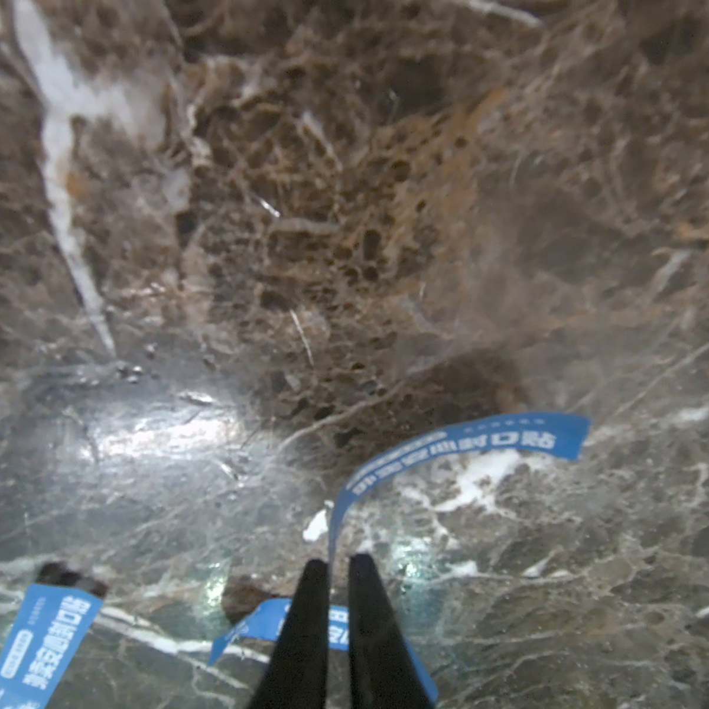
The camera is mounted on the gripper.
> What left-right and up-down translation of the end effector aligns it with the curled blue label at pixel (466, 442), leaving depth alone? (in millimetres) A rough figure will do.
right: 32 mm, then up: 23 mm
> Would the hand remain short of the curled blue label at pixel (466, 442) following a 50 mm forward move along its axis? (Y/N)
N
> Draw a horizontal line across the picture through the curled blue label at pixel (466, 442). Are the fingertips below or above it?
below
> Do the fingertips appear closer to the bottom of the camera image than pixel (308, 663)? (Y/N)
N
